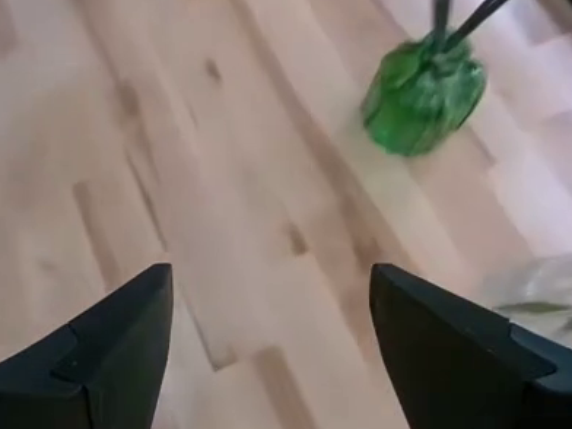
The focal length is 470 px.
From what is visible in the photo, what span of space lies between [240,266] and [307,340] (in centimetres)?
6.3

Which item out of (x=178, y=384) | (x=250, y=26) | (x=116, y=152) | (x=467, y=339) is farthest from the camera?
(x=250, y=26)

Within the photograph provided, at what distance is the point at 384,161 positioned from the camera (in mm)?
338

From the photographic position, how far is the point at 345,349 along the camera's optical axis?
0.30 meters

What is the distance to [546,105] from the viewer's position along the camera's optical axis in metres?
0.36

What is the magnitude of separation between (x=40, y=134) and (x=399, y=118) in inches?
9.87

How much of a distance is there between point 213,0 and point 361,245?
22.5 cm

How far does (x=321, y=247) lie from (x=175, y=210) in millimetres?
101

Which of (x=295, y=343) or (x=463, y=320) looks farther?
(x=295, y=343)

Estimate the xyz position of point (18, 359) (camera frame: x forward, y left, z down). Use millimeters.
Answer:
(60, 36, 20)

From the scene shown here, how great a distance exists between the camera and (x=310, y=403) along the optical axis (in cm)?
28.7

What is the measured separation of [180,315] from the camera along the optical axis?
0.976 ft

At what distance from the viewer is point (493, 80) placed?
36.2cm

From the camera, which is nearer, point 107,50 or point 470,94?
point 470,94

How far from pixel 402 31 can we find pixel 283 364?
0.26 meters

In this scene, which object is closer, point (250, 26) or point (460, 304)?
point (460, 304)

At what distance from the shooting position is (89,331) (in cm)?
6.9

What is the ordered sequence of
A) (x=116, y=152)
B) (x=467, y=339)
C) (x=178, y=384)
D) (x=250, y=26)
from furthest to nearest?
(x=250, y=26) → (x=116, y=152) → (x=178, y=384) → (x=467, y=339)

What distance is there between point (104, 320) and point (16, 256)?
0.27 meters

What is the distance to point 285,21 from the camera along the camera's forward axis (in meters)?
0.37

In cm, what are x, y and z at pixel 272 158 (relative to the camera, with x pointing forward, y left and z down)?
(33.3, 1.1, -4.0)

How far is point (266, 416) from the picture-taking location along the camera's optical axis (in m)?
0.28

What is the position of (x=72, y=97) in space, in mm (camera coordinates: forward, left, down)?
(338, 160, -88)
